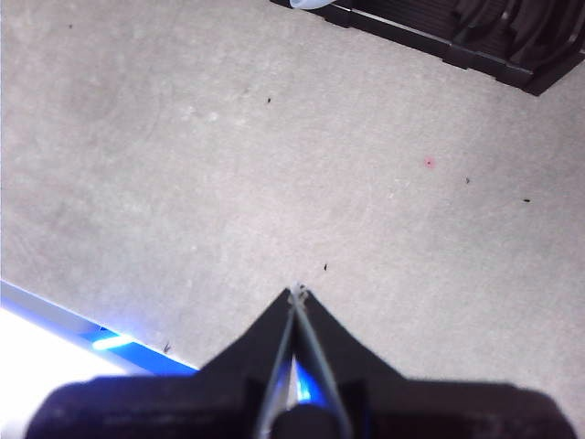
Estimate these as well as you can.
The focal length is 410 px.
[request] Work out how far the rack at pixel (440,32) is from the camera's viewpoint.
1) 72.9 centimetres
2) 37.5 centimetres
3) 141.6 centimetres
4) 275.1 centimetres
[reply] 2
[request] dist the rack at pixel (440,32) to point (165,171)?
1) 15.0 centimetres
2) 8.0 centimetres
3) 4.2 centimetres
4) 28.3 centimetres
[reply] 4
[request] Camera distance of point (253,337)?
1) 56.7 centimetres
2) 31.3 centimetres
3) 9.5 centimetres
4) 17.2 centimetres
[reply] 3
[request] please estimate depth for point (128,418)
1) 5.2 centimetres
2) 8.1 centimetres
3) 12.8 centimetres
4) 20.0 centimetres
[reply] 1
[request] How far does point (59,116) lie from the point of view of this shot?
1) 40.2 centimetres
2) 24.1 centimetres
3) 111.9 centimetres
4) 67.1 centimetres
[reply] 1
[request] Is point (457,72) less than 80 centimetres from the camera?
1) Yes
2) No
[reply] 1
